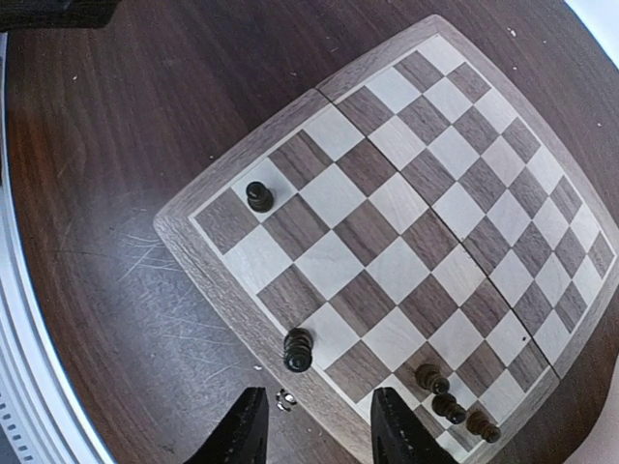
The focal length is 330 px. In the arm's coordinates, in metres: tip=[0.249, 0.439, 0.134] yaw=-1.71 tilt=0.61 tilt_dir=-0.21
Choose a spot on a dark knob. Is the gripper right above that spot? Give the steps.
Dark knob: pixel (297, 342)
Where the gripper would land: (312, 353)
Gap right in the picture ≈ -0.009 m
Gap up in the picture ≈ 0.011 m
Picture right, in the arm's axes = (cos(yaw), sin(yaw)) = (cos(-1.71), sin(-1.71)) = (-0.139, -0.990)
Picture up, in the arm's axes = (-sin(yaw), cos(yaw)) = (0.990, -0.139)
Move = gap right × picture right + gap up × picture up = -0.009 × (-0.139, -0.990) + 0.011 × (0.990, -0.139) = (0.012, 0.007) m
Goal = tip + move = (0.249, 0.439) + (0.012, 0.007) = (0.261, 0.446) m
Distance to move = √(0.012² + 0.007²) = 0.014 m
Lined up (within 0.02 m)? 0.014 < 0.02, so yes
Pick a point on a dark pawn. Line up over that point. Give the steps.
Dark pawn: pixel (261, 200)
Where the gripper would land: (312, 353)
Gap right in the picture ≈ -0.027 m
Gap up in the picture ≈ 0.087 m
Picture right, in the arm's axes = (cos(yaw), sin(yaw)) = (cos(-1.71), sin(-1.71)) = (-0.139, -0.990)
Picture up, in the arm's axes = (-sin(yaw), cos(yaw)) = (0.990, -0.139)
Move = gap right × picture right + gap up × picture up = -0.027 × (-0.139, -0.990) + 0.087 × (0.990, -0.139) = (0.090, 0.015) m
Goal = tip + move = (0.249, 0.439) + (0.090, 0.015) = (0.339, 0.454) m
Distance to move = √(0.090² + 0.015²) = 0.091 m
Already lined up (within 0.02 m)? 0.091 ≥ 0.02, so no
